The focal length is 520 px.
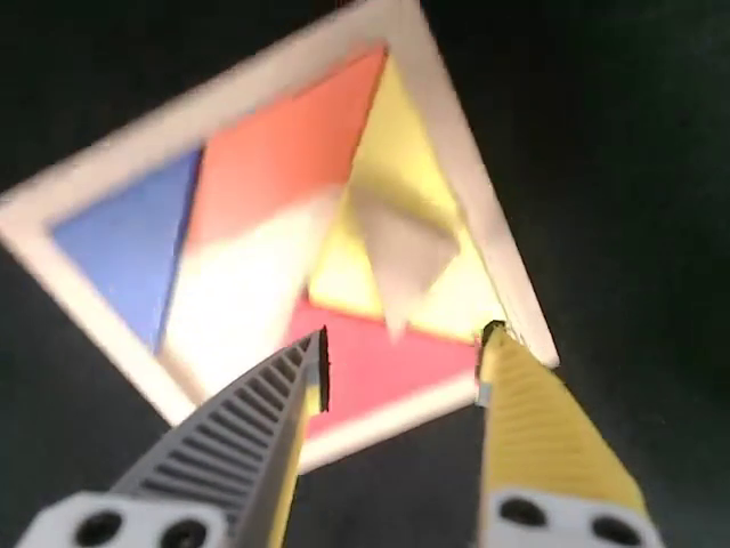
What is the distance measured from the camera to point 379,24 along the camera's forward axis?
0.118 m

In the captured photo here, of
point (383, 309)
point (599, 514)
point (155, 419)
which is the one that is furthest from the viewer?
point (155, 419)

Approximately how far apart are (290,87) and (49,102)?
58mm

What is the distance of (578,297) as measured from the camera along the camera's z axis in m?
0.157

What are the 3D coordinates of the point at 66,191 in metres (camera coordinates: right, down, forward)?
(-0.070, -0.019, 0.128)

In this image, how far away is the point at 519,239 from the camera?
0.147 m

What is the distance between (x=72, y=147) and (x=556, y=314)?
0.466ft

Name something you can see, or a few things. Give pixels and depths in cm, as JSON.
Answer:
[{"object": "grey triangle", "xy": [399, 246], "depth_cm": 14.1}, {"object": "blue corner triangle", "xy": [121, 256], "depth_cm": 13.8}, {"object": "square wooden tray", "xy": [228, 113], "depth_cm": 12.4}]

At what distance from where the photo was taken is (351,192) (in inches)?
5.30

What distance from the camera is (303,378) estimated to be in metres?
0.112

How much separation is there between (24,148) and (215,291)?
0.192 ft

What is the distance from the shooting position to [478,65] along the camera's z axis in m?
0.126

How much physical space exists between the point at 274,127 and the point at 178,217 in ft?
0.114

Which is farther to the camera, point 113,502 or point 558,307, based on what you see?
point 558,307

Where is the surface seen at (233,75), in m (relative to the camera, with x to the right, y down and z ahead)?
(-0.028, -0.045, 0.121)

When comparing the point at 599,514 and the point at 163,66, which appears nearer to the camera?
the point at 599,514

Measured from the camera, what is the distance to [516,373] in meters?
0.109

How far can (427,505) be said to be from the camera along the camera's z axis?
0.193m
